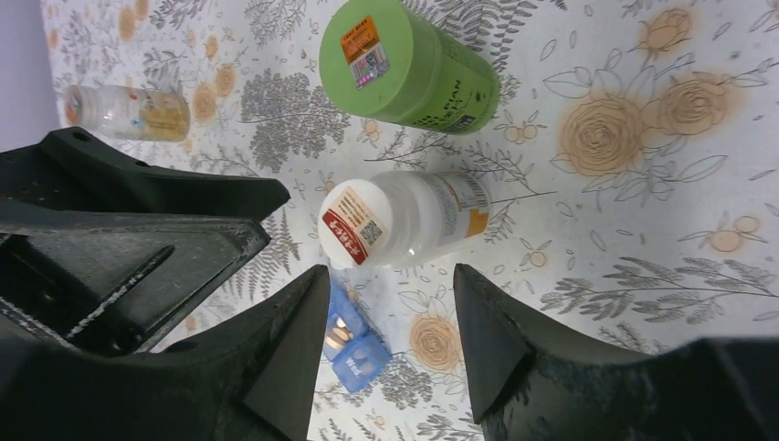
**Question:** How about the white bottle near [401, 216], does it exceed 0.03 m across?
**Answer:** Yes.

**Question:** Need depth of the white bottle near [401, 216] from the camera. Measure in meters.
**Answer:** 0.172 m.

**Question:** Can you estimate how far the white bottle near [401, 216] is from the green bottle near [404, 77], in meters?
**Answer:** 0.056 m.

